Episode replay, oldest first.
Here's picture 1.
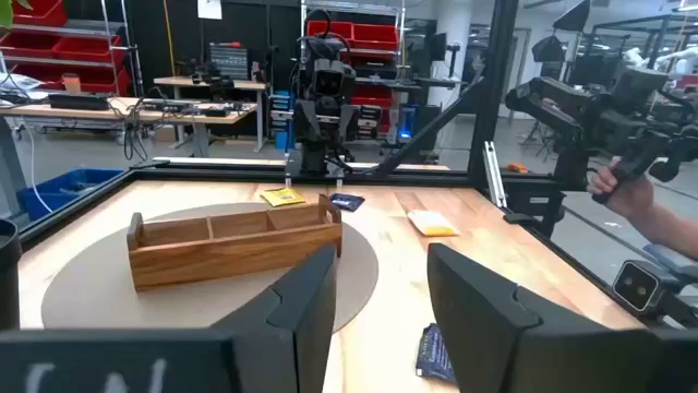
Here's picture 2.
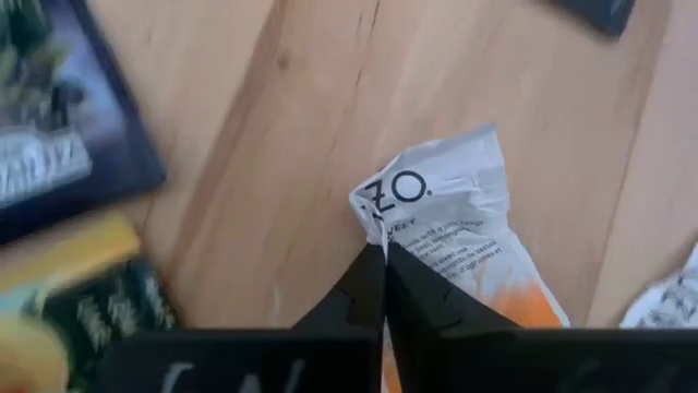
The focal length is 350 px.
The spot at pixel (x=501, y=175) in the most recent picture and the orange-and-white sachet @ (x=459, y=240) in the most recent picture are 26 mm apart.
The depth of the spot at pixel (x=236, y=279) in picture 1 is 413 mm.
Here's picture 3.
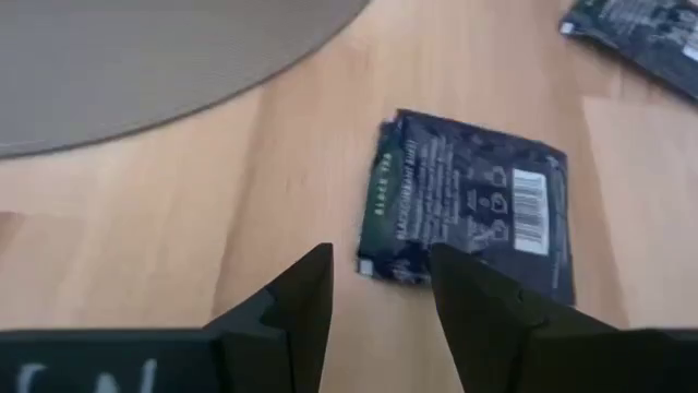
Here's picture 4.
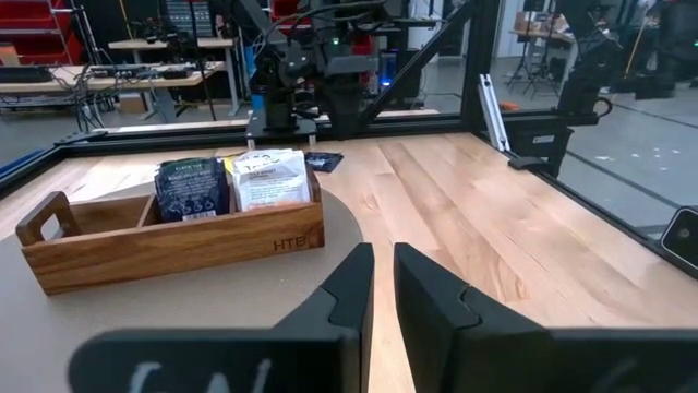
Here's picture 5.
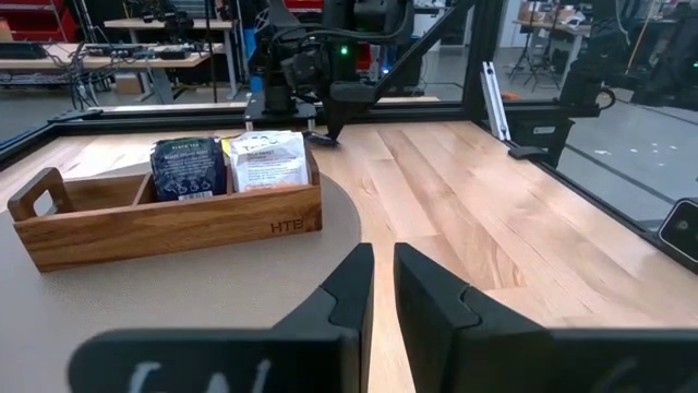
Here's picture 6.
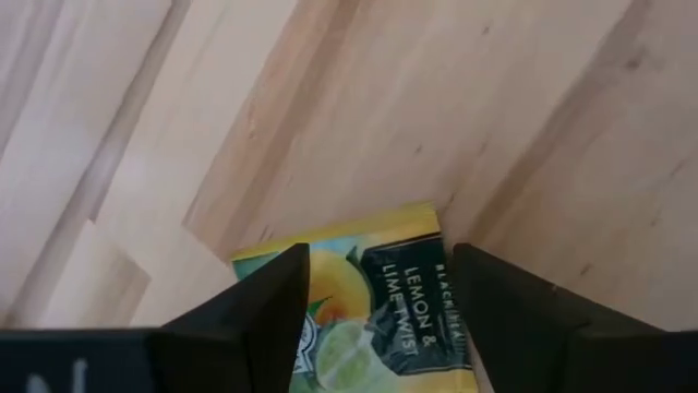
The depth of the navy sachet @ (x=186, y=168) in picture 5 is 338 mm.
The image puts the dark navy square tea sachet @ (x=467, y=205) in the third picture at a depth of 124 mm.
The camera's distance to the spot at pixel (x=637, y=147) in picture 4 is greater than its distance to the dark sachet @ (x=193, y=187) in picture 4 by 2594 mm.
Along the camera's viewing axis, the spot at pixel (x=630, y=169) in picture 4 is 2539 mm out.
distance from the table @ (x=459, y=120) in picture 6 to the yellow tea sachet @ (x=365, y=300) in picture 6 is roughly 64 mm
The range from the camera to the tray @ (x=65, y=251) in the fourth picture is 281 mm.
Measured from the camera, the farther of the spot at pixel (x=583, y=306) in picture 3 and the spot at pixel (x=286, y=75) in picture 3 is the spot at pixel (x=286, y=75) in picture 3.
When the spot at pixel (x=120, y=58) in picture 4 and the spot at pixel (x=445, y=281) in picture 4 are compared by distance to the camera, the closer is the spot at pixel (x=445, y=281) in picture 4.
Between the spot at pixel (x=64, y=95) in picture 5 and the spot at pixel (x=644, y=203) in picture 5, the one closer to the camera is the spot at pixel (x=644, y=203) in picture 5.
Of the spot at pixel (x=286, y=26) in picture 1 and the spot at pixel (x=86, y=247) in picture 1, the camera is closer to the spot at pixel (x=86, y=247) in picture 1.
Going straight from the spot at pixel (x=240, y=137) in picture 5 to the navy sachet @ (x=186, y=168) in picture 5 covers 59 mm.
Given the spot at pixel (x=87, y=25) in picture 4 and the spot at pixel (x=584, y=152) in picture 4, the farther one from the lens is the spot at pixel (x=87, y=25) in picture 4.
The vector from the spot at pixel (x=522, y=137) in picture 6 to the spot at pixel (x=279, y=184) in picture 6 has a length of 80 mm.
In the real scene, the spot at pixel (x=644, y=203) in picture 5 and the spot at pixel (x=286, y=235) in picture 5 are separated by 2478 mm, point to point.
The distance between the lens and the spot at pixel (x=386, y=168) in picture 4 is 529 mm.
